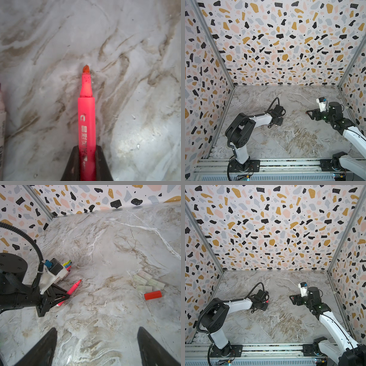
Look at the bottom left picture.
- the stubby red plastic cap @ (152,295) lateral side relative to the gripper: right
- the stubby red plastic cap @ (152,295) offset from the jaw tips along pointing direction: 14.2 centimeters
